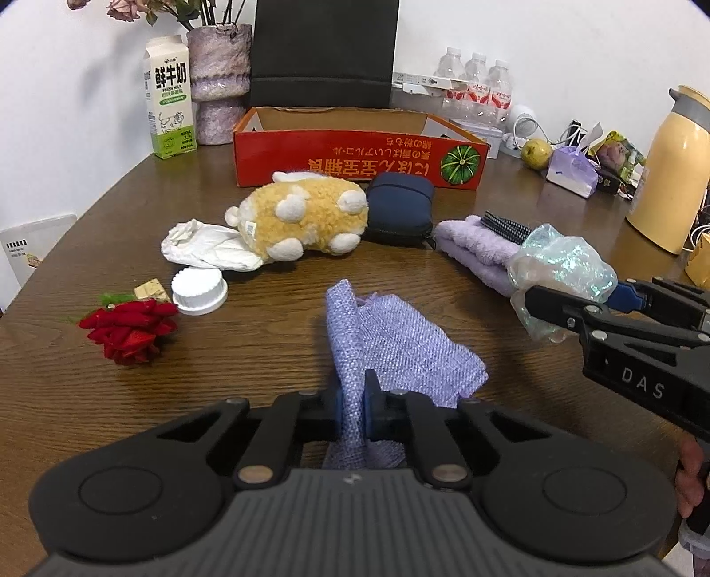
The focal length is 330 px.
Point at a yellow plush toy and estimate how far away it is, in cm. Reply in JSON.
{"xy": [301, 211], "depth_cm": 21.7}
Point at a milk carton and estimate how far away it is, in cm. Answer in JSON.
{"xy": [166, 67], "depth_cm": 39.1}
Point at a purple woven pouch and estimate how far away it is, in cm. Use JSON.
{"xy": [380, 333], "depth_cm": 18.5}
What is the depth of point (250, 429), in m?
0.087
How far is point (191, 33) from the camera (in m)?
0.391
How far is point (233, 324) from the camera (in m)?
0.205
